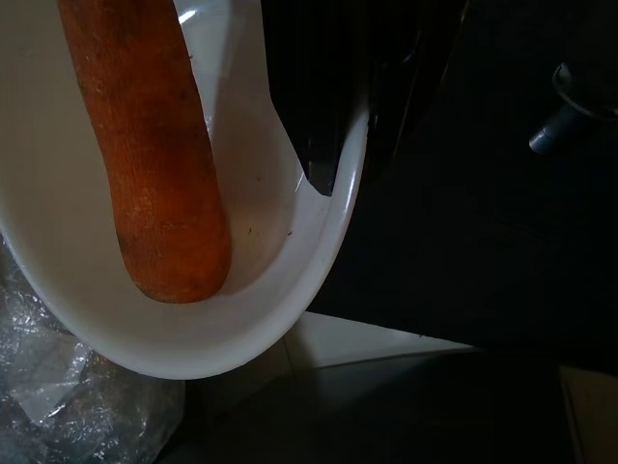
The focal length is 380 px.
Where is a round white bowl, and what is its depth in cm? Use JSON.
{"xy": [242, 330], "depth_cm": 10.5}
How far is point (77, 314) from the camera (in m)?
0.11
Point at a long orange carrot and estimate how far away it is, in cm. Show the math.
Pixel: (155, 145)
Edge pixels: (102, 157), (207, 130)
Size in the image = sqrt((207 - 102)^2 + (157 - 130)^2) = 108 px
Actual size ≈ 3.0 cm
Distance from the camera = focal length * actual size / size in the image = 380 * 3.0 / 108 = 10.6 cm
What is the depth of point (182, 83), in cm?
10.6
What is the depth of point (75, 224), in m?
0.14
